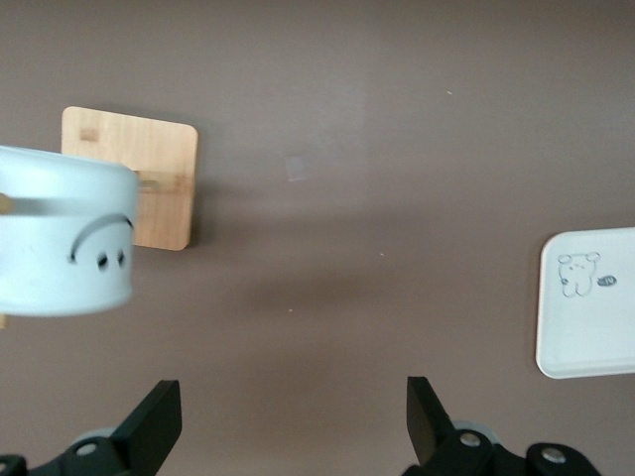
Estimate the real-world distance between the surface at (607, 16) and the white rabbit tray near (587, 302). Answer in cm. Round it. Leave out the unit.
38

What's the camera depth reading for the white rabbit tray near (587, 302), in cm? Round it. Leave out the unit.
55

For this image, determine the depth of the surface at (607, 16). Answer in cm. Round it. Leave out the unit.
48

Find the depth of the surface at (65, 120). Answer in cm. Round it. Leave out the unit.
46

